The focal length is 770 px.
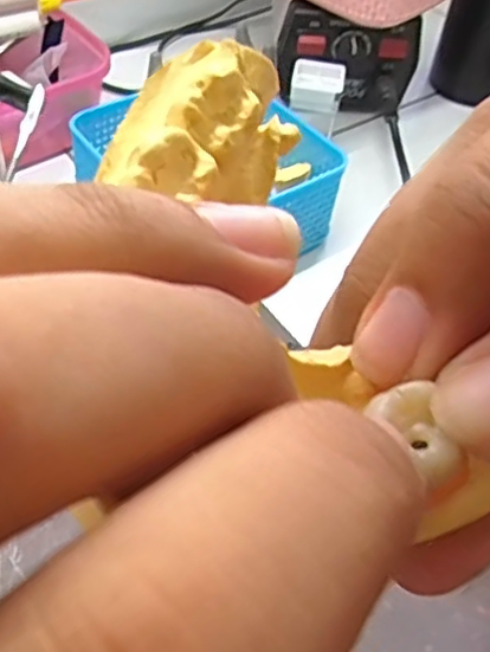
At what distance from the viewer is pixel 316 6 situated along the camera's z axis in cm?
54.2

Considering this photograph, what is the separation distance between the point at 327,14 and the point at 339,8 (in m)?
0.018

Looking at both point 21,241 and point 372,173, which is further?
point 372,173

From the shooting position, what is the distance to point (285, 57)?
560mm

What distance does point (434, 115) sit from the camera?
25.17 inches

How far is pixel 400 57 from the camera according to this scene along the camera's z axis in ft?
1.855

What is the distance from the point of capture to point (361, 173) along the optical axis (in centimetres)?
58.4

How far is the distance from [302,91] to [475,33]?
159mm

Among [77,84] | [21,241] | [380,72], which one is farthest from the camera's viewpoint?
[380,72]

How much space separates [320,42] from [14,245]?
1.779 ft

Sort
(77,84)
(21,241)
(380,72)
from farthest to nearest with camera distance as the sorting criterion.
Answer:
(380,72), (77,84), (21,241)

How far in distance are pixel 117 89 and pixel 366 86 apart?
190mm

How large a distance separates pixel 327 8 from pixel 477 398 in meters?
0.513

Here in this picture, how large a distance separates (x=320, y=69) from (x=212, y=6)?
20.9cm

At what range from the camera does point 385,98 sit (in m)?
0.572

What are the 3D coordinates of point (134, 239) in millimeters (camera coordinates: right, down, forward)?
(-9, -7, 64)

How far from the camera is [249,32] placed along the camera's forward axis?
2.004ft

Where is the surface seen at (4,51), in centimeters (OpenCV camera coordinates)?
(-17.9, -20.4, 55.9)

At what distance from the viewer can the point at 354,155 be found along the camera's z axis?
596mm

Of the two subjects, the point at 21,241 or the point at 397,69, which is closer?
the point at 21,241

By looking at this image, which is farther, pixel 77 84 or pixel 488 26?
pixel 488 26

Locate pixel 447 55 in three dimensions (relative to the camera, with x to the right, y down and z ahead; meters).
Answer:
(0.159, -0.213, 0.612)

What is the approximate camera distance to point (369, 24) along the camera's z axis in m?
0.526
